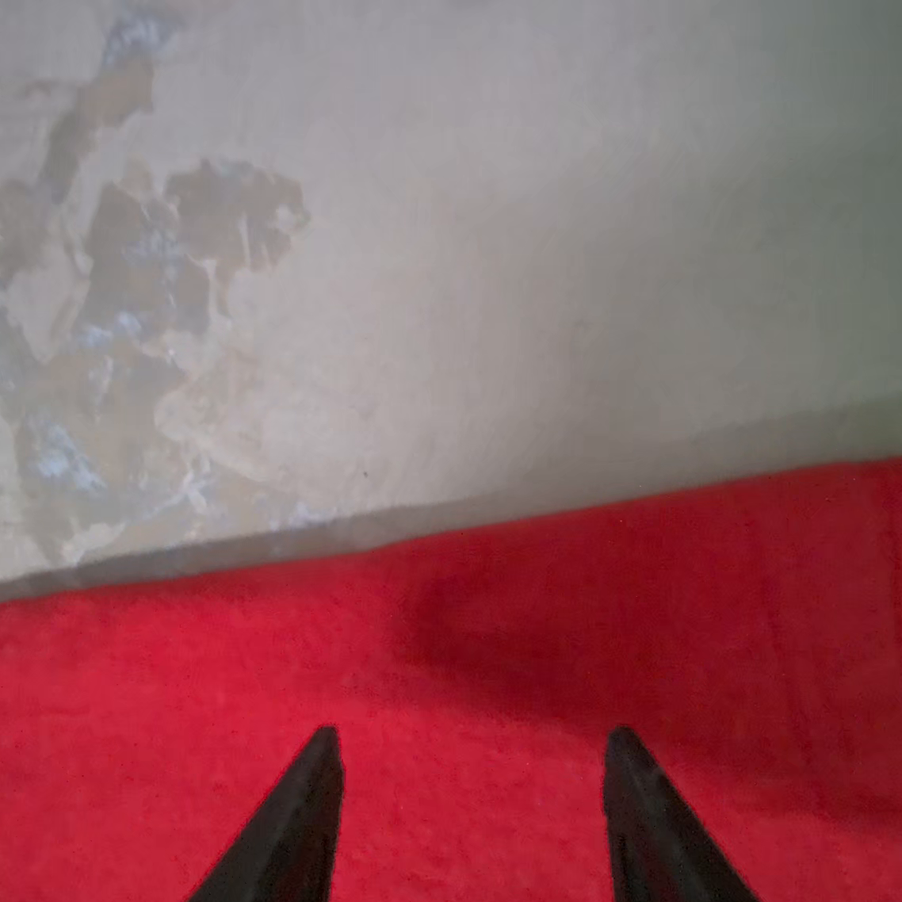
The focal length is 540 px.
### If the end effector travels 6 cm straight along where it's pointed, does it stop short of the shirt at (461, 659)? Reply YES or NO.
NO

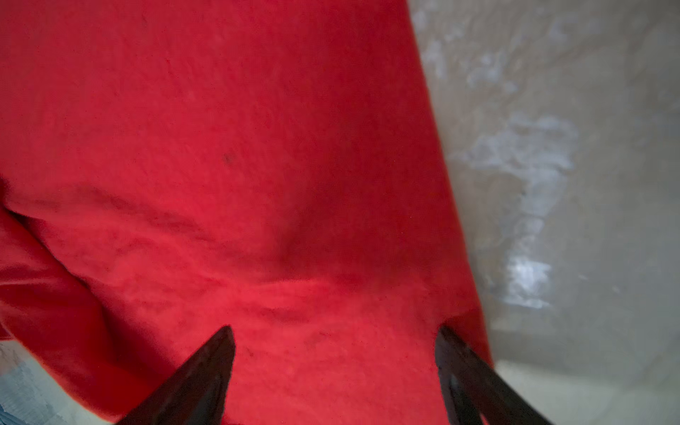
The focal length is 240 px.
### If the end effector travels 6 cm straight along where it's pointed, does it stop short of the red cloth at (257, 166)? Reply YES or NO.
NO

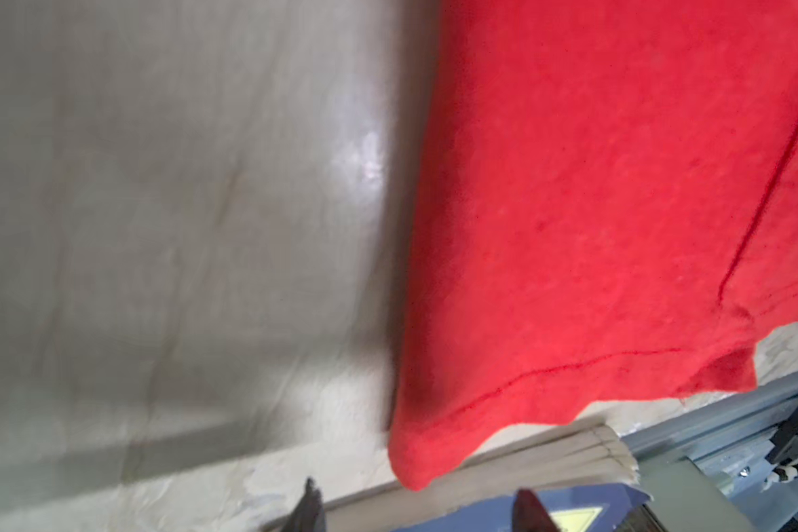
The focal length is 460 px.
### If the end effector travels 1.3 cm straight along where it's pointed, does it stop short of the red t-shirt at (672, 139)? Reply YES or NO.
YES

